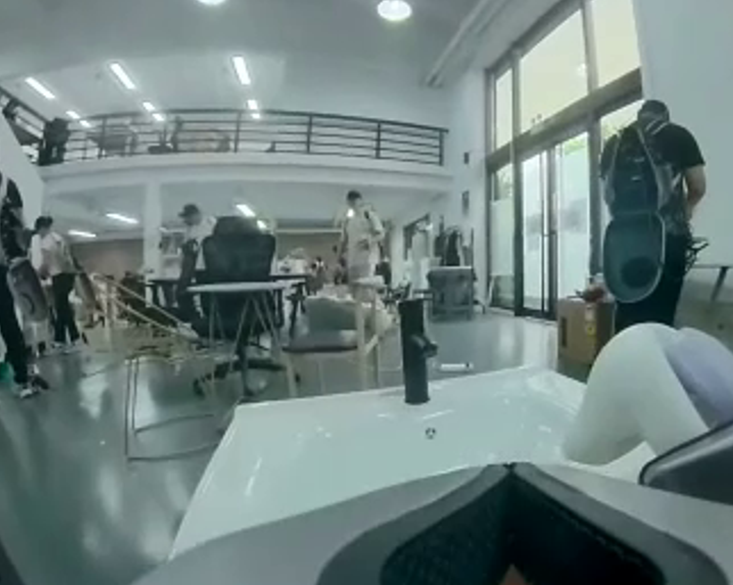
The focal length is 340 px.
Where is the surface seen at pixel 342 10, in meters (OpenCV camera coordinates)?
(-0.736, -4.555, 5.011)

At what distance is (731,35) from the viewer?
1.131 m

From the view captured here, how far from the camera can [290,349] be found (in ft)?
4.757

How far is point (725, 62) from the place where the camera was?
1240 mm

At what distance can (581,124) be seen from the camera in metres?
3.145

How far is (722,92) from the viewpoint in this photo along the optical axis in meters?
1.310

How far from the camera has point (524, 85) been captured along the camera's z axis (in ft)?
14.010

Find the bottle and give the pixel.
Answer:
(668, 388)

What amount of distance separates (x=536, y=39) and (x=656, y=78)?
2754mm

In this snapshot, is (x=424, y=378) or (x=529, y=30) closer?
(x=424, y=378)

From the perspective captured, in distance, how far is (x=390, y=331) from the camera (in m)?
3.979

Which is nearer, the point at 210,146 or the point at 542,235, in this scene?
the point at 542,235

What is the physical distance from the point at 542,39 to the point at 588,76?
4.695 ft

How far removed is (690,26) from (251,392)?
13.189 ft

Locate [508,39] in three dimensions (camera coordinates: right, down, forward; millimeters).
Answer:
(1892, -4045, 4415)

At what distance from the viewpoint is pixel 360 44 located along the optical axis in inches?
224.67

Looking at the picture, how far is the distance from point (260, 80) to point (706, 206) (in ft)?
22.069

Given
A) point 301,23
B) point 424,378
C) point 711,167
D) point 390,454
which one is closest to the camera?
point 390,454
